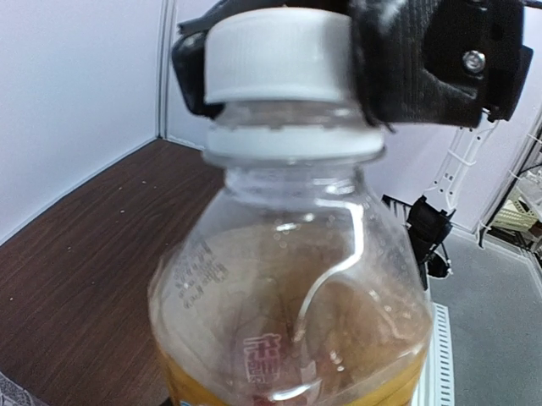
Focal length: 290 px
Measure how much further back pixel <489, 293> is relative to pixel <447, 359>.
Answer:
14.2 centimeters
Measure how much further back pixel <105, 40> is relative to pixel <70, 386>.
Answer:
24.6 centimeters
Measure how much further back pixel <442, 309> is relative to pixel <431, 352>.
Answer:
7.7 centimeters
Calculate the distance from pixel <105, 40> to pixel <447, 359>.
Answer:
94.4 centimeters
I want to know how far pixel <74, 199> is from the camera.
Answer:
51.5 centimeters
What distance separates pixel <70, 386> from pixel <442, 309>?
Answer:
61.6 centimeters
